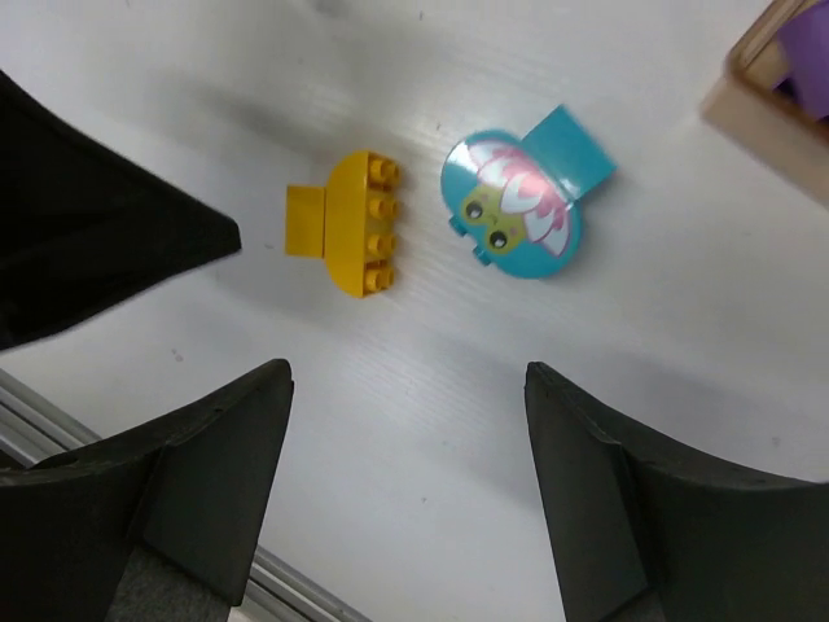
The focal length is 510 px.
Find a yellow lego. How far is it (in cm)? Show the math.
Pixel: (338, 223)
Opposite edges: (338, 285), (345, 159)
Apparent size = √((345 − 338)² + (285 − 159)²) = 126 px
Actual size ≈ 5.4 cm
Distance = focal length × actual size ÷ apparent size = 510 × 5.4 ÷ 126 = 21.9 cm
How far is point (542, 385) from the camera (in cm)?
12.4
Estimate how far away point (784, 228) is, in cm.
19.5
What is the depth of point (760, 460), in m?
0.210
